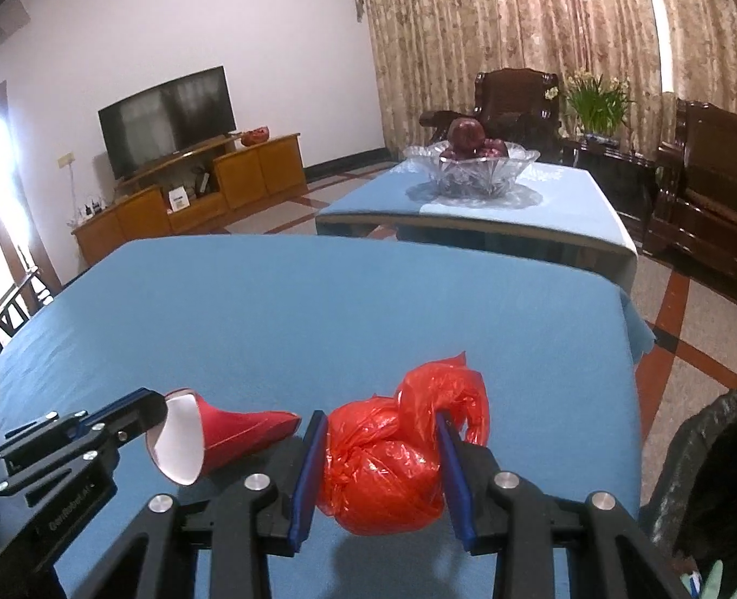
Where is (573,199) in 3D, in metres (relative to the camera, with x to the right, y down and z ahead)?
(0.409, -0.213, 0.562)

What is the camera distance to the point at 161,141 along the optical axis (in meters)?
2.145

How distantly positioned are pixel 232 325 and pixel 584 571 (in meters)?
0.367

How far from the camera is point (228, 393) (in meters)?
0.262

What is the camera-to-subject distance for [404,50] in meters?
2.855

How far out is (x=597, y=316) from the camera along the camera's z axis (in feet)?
0.886

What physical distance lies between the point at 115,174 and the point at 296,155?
163.2 centimetres

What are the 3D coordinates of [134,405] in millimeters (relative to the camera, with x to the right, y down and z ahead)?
(-122, 51, 134)

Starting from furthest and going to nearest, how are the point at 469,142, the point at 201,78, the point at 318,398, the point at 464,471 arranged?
the point at 201,78
the point at 469,142
the point at 318,398
the point at 464,471

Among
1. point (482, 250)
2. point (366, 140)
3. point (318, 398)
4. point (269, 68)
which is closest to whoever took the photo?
point (318, 398)

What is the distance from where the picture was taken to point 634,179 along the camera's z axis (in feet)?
4.478

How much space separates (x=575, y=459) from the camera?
0.162m

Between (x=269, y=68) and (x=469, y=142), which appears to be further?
(x=269, y=68)

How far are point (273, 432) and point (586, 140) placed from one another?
2.181 metres

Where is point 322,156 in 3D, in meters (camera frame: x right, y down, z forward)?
(-0.506, -1.560, 3.369)

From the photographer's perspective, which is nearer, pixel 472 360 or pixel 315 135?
pixel 472 360

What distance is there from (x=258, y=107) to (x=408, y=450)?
3.398 metres

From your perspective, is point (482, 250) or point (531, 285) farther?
point (482, 250)

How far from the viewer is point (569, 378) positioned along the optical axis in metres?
0.217

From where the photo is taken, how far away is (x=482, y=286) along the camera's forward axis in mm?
337

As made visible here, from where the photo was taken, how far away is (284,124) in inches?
115.89

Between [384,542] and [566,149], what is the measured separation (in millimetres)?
2336

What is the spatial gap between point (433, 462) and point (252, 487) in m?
0.058
